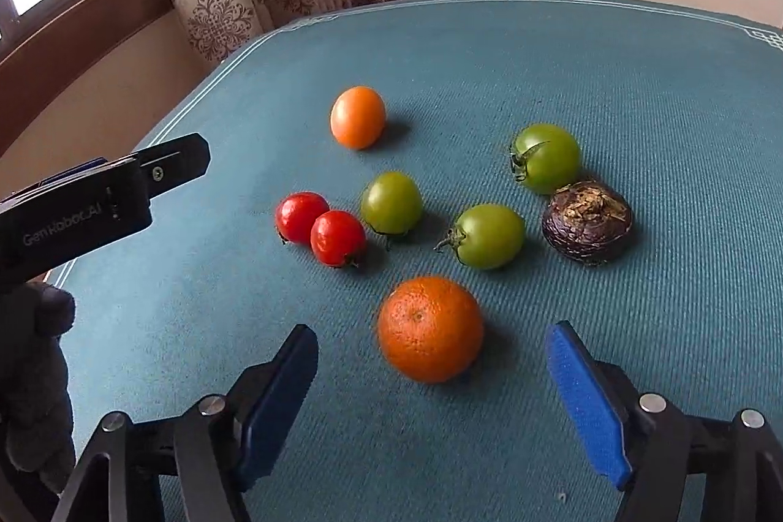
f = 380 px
Prompt: Camera distance of the dark purple fruit?
a: 6 inches b: 1 inch c: 3 inches
Response: a

Prompt: Which is closer: the orange mandarin, the orange tomato?
a: the orange tomato b: the orange mandarin
Response: b

Prompt: narrower than 0.67 inches, the orange mandarin?
a: No b: Yes
Response: a

